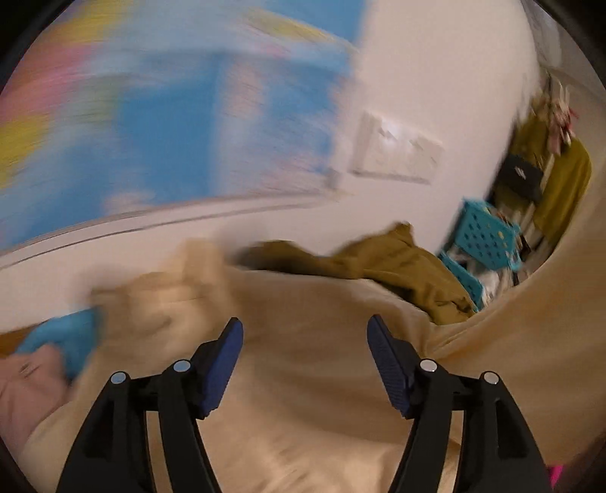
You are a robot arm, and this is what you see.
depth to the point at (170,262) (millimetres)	238
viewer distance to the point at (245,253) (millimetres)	290
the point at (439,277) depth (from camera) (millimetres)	356
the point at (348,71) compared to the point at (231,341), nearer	point at (231,341)
